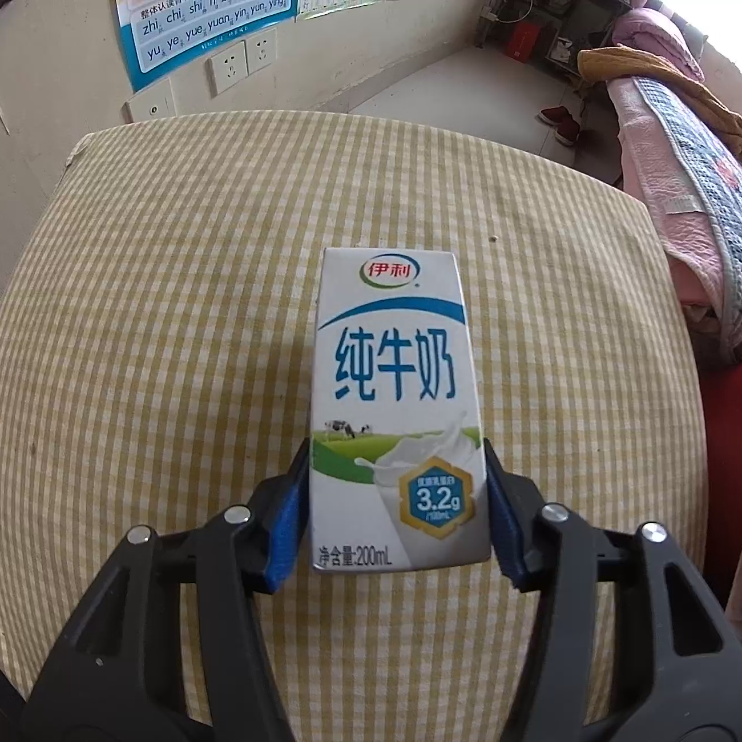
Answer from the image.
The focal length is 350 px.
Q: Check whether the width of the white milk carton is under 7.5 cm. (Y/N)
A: Y
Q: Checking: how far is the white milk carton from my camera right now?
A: 10 cm
